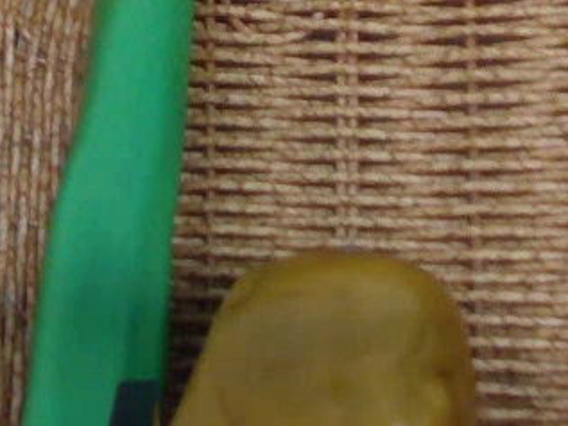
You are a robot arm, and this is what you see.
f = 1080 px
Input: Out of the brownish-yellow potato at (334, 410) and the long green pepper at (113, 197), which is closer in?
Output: brownish-yellow potato
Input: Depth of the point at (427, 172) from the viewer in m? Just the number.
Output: 0.250
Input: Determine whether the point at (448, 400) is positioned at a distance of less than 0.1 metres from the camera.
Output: no
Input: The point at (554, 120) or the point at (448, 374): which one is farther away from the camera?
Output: point at (554, 120)
